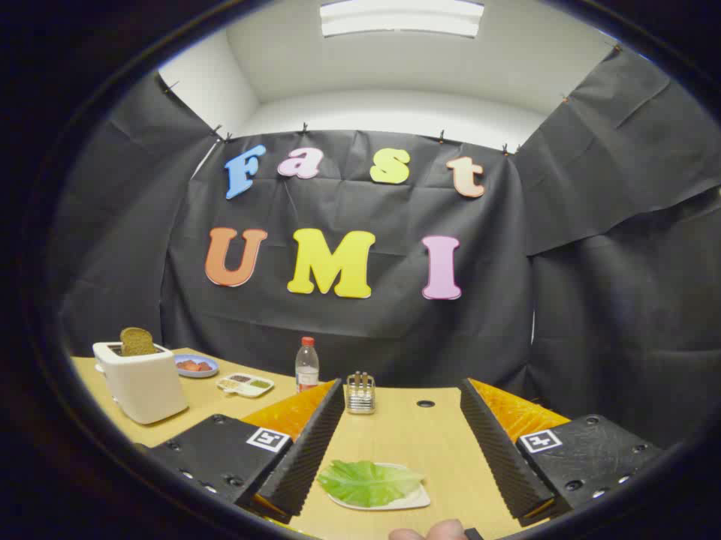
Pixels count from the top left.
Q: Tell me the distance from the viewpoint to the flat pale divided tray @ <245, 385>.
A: 61.3 centimeters
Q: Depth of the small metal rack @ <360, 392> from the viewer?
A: 56.4 centimeters
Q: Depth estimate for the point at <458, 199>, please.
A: 105.9 centimeters
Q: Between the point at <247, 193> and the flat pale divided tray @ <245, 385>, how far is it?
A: 100.7 centimeters
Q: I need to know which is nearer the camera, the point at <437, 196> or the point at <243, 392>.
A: the point at <243, 392>
